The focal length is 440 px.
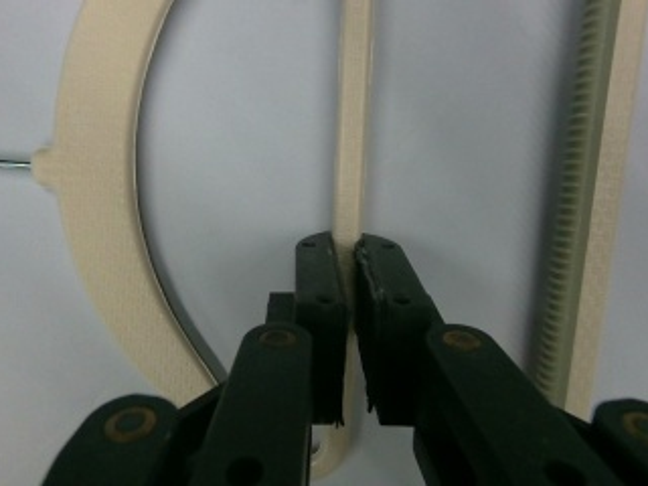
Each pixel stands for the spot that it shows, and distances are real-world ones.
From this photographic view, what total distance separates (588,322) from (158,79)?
0.105 m

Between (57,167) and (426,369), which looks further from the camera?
(57,167)

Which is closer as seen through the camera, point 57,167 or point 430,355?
point 430,355

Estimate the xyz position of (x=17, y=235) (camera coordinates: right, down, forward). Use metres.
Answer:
(-0.073, -0.002, 0.100)

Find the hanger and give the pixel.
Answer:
[96, 203]

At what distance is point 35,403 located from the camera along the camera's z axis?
0.108 metres

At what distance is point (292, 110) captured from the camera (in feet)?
0.317

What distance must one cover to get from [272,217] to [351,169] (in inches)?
0.82

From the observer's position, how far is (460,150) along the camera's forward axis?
0.323 feet

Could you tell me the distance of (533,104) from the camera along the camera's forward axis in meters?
0.097

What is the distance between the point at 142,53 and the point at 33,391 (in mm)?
87

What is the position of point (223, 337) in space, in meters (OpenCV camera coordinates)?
(-0.023, 0.022, 0.101)

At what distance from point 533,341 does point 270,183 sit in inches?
2.64

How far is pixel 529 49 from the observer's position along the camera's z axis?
0.313 ft

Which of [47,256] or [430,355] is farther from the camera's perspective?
[47,256]

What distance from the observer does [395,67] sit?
95mm

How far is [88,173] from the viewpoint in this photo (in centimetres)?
9.4

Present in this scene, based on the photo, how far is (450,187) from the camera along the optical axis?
0.100 metres
